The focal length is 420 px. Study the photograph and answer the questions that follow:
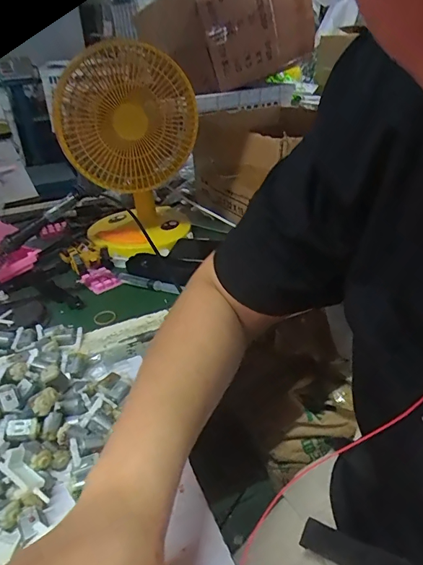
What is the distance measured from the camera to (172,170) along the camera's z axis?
0.748 meters

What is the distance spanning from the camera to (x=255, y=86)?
54.08 inches

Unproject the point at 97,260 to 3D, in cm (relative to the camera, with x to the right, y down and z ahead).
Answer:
(-18.9, -3.6, 69.3)

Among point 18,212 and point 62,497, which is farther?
point 18,212

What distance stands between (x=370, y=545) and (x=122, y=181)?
0.579 m

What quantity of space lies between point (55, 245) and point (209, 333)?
505 millimetres

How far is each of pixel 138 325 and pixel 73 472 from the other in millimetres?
211

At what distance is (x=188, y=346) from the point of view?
34.9 centimetres

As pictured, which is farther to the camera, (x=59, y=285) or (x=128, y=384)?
(x=59, y=285)

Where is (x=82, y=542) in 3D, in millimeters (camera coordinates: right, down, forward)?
(-64, 130, 209)

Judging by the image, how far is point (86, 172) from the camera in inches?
25.48

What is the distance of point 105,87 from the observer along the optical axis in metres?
0.701

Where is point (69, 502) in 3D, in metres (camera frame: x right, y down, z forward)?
(-0.123, 0.191, 0.365)

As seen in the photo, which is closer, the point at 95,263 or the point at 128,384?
the point at 128,384

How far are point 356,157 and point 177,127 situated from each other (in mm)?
505

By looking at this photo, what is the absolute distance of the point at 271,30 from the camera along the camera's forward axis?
1298 millimetres

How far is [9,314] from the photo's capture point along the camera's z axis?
576 millimetres

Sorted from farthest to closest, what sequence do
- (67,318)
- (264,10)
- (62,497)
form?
(264,10), (67,318), (62,497)

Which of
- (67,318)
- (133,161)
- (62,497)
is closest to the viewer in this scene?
(62,497)

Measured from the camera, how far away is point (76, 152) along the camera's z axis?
0.643m

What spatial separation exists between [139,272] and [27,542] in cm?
41.4

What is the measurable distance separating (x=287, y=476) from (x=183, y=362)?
80.7cm

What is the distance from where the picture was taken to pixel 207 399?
1.080ft
